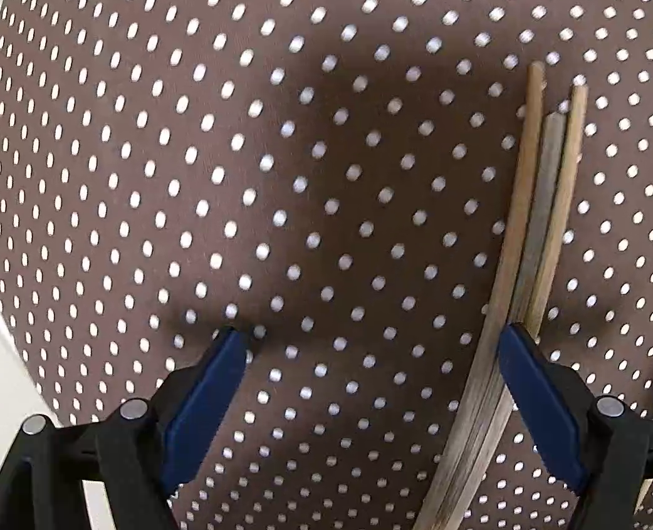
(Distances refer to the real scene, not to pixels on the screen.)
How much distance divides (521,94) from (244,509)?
0.681ft

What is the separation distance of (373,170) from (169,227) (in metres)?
0.072

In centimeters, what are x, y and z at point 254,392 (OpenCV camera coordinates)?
(-2.8, 4.8, 13.8)

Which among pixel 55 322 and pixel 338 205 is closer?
pixel 338 205

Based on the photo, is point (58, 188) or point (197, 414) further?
point (58, 188)

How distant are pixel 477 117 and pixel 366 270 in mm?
61

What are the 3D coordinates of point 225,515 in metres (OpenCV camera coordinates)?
(-0.053, 0.125, 0.158)

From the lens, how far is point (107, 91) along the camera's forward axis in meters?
0.118

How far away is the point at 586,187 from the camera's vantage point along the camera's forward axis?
0.110 meters

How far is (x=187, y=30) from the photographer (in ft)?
0.362

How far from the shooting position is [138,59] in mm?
114

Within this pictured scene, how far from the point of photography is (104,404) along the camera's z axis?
148mm

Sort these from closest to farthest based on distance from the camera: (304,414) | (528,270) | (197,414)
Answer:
1. (197,414)
2. (528,270)
3. (304,414)

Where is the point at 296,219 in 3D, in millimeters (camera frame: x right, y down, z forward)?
(-9, -14, 122)

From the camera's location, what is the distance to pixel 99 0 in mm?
109

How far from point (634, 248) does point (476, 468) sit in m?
0.106

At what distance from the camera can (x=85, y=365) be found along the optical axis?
0.145 metres

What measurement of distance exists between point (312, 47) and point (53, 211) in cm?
12.1

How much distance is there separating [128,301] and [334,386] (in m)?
0.084

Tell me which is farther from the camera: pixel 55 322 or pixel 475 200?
pixel 55 322

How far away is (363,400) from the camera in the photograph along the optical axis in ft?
0.441

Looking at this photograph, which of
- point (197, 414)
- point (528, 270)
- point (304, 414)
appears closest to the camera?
point (197, 414)

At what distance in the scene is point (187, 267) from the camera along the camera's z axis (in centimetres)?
12.9
